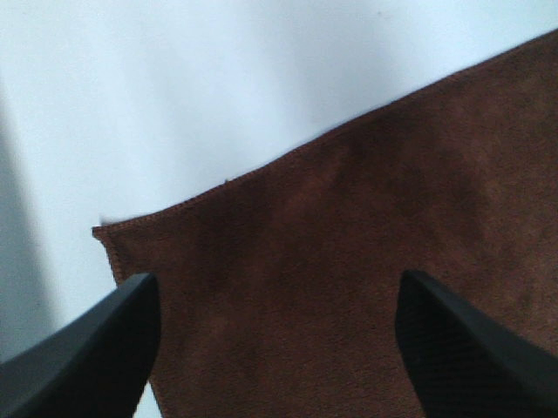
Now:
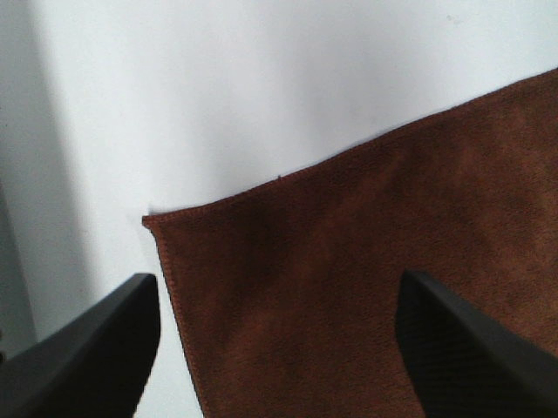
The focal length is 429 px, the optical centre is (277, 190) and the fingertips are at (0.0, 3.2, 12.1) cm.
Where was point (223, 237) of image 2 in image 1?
[173, 244]
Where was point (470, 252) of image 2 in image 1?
[418, 246]
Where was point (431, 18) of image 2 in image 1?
[362, 16]
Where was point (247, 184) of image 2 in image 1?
[195, 190]
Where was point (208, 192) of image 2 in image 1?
[157, 200]
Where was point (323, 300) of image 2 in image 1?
[276, 302]
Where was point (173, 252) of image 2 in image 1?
[124, 261]
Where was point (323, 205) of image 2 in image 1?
[269, 207]
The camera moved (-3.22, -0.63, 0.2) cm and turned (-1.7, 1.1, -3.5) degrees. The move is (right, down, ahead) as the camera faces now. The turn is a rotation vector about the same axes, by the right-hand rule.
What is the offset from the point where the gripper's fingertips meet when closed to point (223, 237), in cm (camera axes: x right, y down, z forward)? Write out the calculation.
Match in image 1: (173, 244)
Lens distortion: small
Without the rotation = (173, 244) rotated by (1.7, -1.1, 3.5) degrees = (162, 225)
Parallax in x = 162 - 223 = -61 px
Pixels from centre = 162 - 277 = -115 px
Depth = (focal length · move right - pixels from centre · move ahead) / parallax = (429 · (-3.22) - (-115) · 0.2) / (-61) = (-1381.38 - (-23)) / (-61) = -1358.38 / (-61) = 22.3 cm
Right of the camera = (x - centre x) · depth / focal length = (223 - 277) · 22.3 / 429 = -2.8 cm
Down from the camera = (y - centre y) · depth / focal length = (237 - 190) · 22.3 / 429 = 2.4 cm
From the fingertips = (right, down, depth) - fingertips = (-2.8, 2.4, 22.3) - (0.0, 3.2, 12.1) = (-2.8, -0.8, 10.2) cm
Is that point where the fingertips would close? no
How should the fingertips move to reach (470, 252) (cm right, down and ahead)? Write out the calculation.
Match in image 1: (418, 246)
Lens distortion: small
Without the rotation = (418, 246) rotated by (1.7, -1.1, 3.5) degrees = (405, 241)
Parallax in x = 405 - 470 = -65 px
Pixels from centre = 405 - 277 = 128 px
Depth = (focal length · move right - pixels from centre · move ahead) / parallax = (429 · (-3.22) - 128 · 0.2) / (-65) = (-1381.38 - 25.6) / (-65) = -1406.98 / (-65) = 21.6 cm
Right of the camera = (x - centre x) · depth / focal length = (470 - 277) · 21.6 / 429 = 9.7 cm
Down from the camera = (y - centre y) · depth / focal length = (252 - 190) · 21.6 / 429 = 3.1 cm
From the fingertips = (right, down, depth) - fingertips = (9.7, 3.1, 21.6) - (0.0, 3.2, 12.1) = (9.7, -0.1, 9.5) cm
Is that point where the fingertips would close? no
